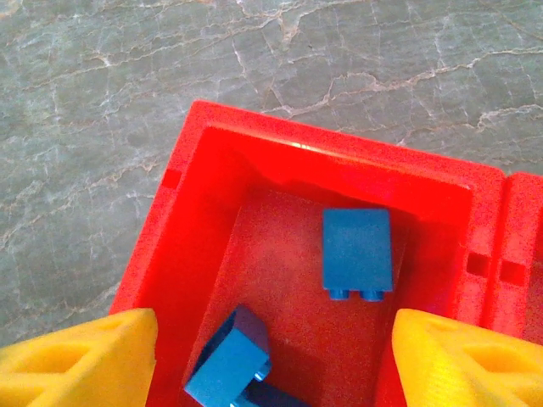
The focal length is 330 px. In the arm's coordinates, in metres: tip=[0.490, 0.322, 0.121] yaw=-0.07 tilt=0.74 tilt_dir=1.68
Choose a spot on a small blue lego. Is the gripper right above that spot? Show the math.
Small blue lego: pixel (357, 254)
Going straight down, the gripper lands at: (302, 309)
Gap right in the picture ≈ 0.028 m
Gap up in the picture ≈ 0.026 m
Picture right, in the arm's axes = (cos(yaw), sin(yaw)) = (cos(-0.07), sin(-0.07)) = (0.998, -0.070)
Picture up, in the arm's axes = (-sin(yaw), cos(yaw)) = (0.070, 0.998)
Move = gap right · picture right + gap up · picture up = 0.028 · (0.998, -0.070) + 0.026 · (0.070, 0.998) = (0.030, 0.024) m
New position = tip + move = (0.490, 0.322) + (0.030, 0.024) = (0.520, 0.346) m
Length of the move = √(0.030² + 0.024²) = 0.038 m
Lined up (within 0.02 m)? 0.038 ≥ 0.02, so no
